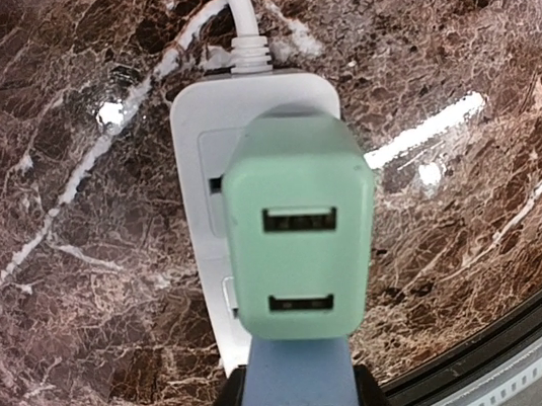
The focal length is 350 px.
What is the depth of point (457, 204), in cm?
15.0
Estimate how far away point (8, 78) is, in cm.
10.3
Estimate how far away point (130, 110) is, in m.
0.117
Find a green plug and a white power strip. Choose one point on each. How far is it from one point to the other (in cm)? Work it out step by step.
Green plug: pixel (298, 179), depth ≈ 5.5 cm
White power strip: pixel (213, 110), depth ≈ 9.2 cm
Difference in the image plane ≈ 3.1 cm
Depth difference = 9.2 - 5.5 = 3.7 cm
Straight-line distance = √(difference in the image plane² + depth difference²) = √(3.1² + 3.7²) = 4.8 cm
